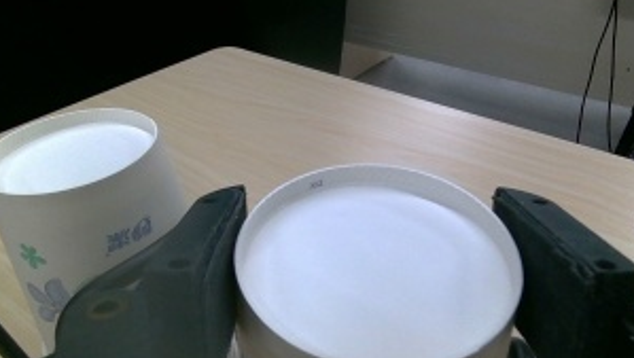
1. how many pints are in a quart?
two pints
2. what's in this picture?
a dark gripper has its jaws on either side of a white paper cup, with another cup to the left on a light wooden table.
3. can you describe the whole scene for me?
two whitish upside-down-looking or full paper cups are on a pale wood-look table, one of them between the dark jaws of a gripper. the left cup has a small green and purple-grey design on its side. behind the table there's a dark area on the left, and a grey area with some thin black cables on the right.
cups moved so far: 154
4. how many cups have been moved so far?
154 cups have been moved so far.
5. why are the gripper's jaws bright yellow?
they aren't yellow, the jaws are a dark grey or black colour.
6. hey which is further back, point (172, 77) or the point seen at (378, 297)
My answer is point (172, 77).
